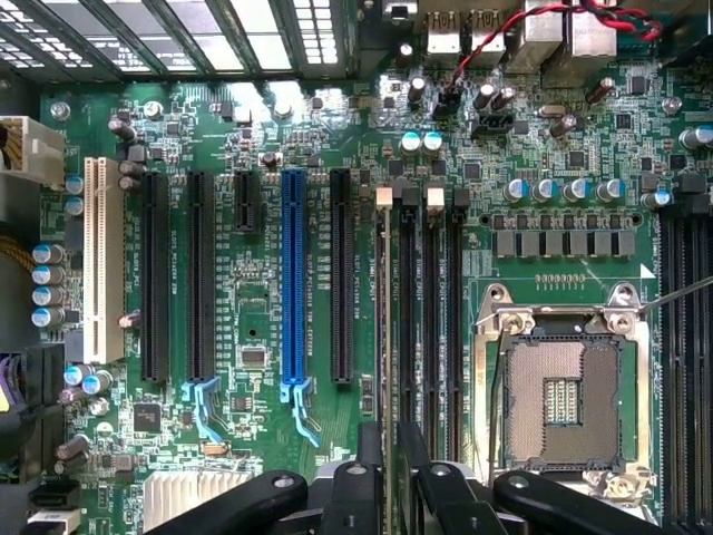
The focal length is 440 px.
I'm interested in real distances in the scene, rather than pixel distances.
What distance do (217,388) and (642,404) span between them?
0.186 meters

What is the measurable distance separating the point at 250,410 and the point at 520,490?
13.1cm

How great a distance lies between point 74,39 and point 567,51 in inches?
7.39

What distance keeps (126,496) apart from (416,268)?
16.4 centimetres

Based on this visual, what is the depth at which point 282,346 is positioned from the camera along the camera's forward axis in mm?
187

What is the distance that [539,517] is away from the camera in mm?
87

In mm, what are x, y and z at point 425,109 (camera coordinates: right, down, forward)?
(31, -72, 194)

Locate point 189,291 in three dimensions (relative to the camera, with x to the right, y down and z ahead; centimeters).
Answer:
(-7.3, 0.8, 19.2)

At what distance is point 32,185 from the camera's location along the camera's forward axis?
195 millimetres

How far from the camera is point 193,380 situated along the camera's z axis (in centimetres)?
18.4

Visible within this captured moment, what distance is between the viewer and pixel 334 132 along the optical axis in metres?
0.195

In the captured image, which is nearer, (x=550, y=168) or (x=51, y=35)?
(x=51, y=35)

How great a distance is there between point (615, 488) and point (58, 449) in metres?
0.237

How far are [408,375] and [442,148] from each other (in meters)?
0.101

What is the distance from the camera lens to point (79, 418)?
19.4 centimetres

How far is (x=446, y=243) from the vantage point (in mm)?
192

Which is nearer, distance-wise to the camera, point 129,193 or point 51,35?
point 51,35

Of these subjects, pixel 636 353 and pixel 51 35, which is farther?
pixel 636 353

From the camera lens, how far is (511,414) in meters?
0.190

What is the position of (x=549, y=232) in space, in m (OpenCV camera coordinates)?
(0.083, -0.017, 0.187)

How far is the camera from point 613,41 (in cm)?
16.3
